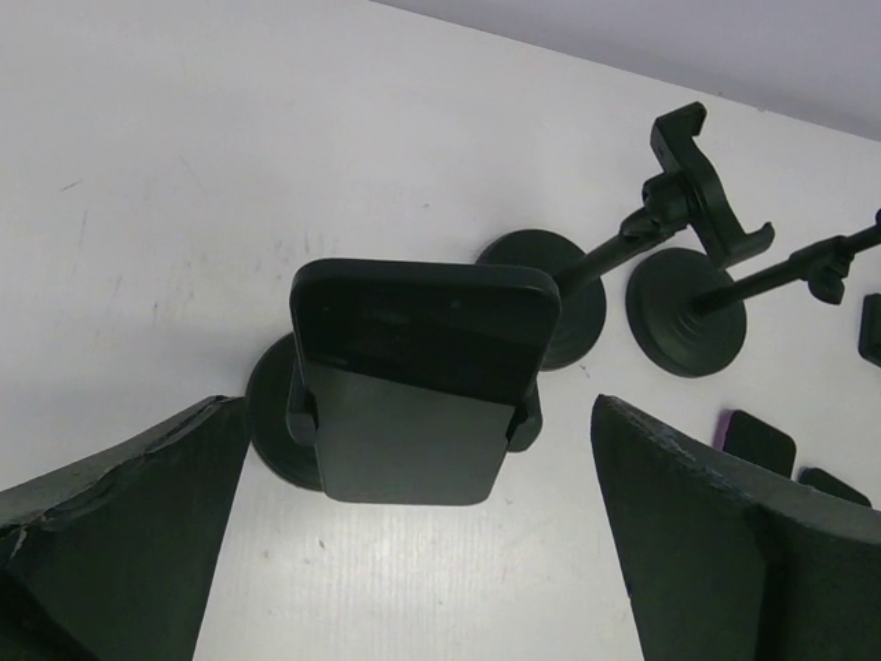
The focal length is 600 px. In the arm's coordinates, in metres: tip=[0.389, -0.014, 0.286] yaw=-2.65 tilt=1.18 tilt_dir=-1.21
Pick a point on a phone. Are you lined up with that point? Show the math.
Phone: pixel (423, 373)
Where the gripper would land if lowered straight down: (364, 437)
Error right in the picture ≈ 0.009 m
Error up in the picture ≈ 0.015 m
Picture right, in the arm's axes = (cos(yaw), sin(yaw)) = (cos(-2.65), sin(-2.65)) = (-0.882, -0.472)
Picture up, in the arm's axes = (-sin(yaw), cos(yaw)) = (0.472, -0.882)
Move = error right * picture right + error up * picture up = 0.009 * (-0.882, -0.472) + 0.015 * (0.472, -0.882) = (-0.001, -0.017) m
Goal = tip + move = (0.389, -0.014) + (-0.001, -0.017) = (0.388, -0.031) m
Distance to move = sqrt((-0.001)^2 + (-0.017)^2) = 0.017 m
Lined up (within 0.02 m)? 0.017 < 0.02, so yes
